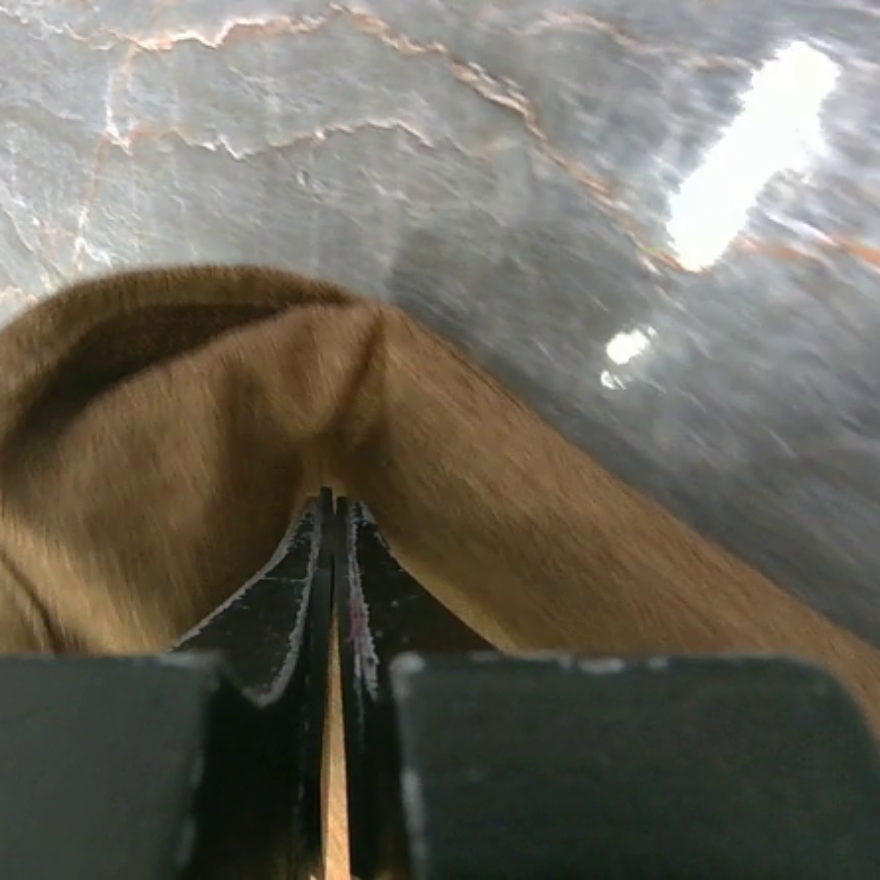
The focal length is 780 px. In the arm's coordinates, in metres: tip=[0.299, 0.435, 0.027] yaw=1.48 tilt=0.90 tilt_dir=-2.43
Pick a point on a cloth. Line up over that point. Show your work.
Cloth: pixel (141, 434)
Where the gripper would land: (336, 515)
Error right in the image ≈ -0.006 m
Error up in the image ≈ 0.025 m
Image right, in the arm's axes = (cos(yaw), sin(yaw)) = (cos(1.48), sin(1.48)) = (0.091, 0.996)
Image up, in the arm's axes = (-sin(yaw), cos(yaw)) = (-0.996, 0.091)
Move = error right · image right + error up · image up = -0.006 · (0.091, 0.996) + 0.025 · (-0.996, 0.091) = (-0.025, -0.004) m
Goal = tip + move = (0.299, 0.435) + (-0.025, -0.004) = (0.274, 0.431) m
Length of the move = √((-0.025)² + (-0.004)²) = 0.025 m
Lined up to begin with (within 0.02 m)? 0.025 ≥ 0.02, so no
